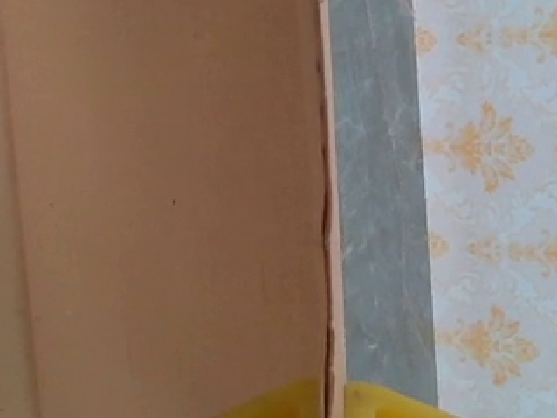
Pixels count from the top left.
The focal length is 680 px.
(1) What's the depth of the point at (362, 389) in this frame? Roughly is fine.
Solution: That's 9 centimeters.
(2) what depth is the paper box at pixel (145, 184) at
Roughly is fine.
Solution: 16 centimeters.
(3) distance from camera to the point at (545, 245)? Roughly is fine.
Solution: The camera is 44 centimeters from the point at (545, 245).
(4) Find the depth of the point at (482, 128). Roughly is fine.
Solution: The point at (482, 128) sits about 44 centimeters away.
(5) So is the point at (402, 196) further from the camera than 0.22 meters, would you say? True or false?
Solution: true
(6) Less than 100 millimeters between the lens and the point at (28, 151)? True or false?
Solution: false
